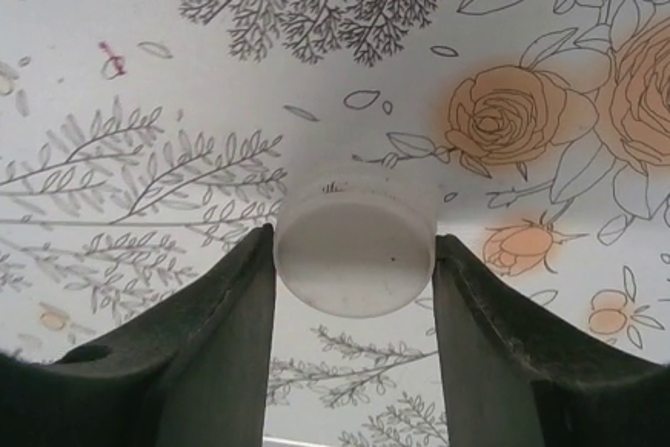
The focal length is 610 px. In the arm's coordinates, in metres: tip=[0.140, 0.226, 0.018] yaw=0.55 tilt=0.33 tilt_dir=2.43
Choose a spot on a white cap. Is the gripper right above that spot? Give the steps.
White cap: pixel (355, 246)
Where the gripper would land: (357, 247)
Offset right in the image ≈ 0.000 m
Offset up in the image ≈ 0.006 m
Image right, in the arm's axes = (cos(yaw), sin(yaw)) = (cos(0.55), sin(0.55)) = (0.853, 0.523)
Image up, in the arm's axes = (-sin(yaw), cos(yaw)) = (-0.523, 0.853)
Move = offset right * image right + offset up * image up = 0.000 * (0.853, 0.523) + 0.006 * (-0.523, 0.853) = (-0.003, 0.005) m
Goal = tip + move = (0.140, 0.226) + (-0.003, 0.005) = (0.137, 0.231) m
Length of the move = sqrt((-0.003)^2 + 0.005^2) = 0.006 m
Lined up (within 0.02 m)? 0.006 < 0.02, so yes
